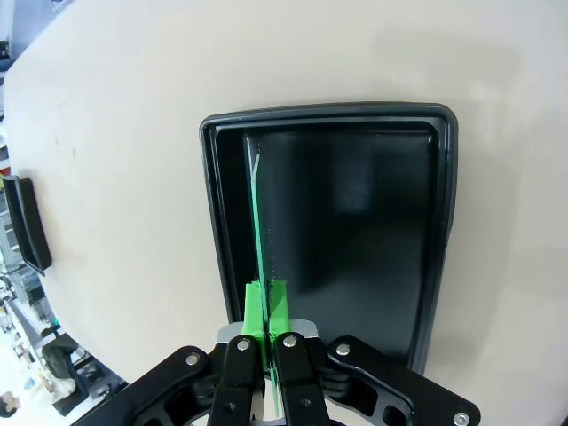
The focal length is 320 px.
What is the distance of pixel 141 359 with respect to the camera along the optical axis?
40.2cm

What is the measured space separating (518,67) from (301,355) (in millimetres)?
163

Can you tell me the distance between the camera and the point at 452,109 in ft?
0.461

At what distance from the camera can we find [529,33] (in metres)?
0.106

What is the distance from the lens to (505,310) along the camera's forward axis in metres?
0.155

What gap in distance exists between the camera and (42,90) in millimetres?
331

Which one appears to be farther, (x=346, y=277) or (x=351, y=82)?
(x=346, y=277)

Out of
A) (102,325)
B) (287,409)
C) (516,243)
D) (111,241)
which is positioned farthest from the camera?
(102,325)

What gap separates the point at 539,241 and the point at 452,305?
6.5 centimetres

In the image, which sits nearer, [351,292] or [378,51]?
[378,51]

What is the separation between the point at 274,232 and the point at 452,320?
0.129 m

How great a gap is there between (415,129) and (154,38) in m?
0.206

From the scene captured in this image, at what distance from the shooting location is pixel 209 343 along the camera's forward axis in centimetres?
29.8

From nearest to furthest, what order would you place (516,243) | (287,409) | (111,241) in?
(287,409) → (516,243) → (111,241)

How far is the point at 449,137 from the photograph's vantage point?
0.391 feet

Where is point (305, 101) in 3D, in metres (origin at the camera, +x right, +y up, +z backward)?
(0.012, 0.068, -0.177)

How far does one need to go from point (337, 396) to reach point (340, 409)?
0.175 m

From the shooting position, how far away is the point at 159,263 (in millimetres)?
294

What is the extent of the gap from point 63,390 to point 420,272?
9.895ft

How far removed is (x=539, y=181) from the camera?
0.128 meters

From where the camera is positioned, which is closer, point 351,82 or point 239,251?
point 351,82

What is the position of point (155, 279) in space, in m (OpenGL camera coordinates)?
(-0.132, -0.061, -0.306)

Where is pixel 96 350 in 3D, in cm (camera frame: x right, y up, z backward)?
(-36.0, -25.0, -50.4)
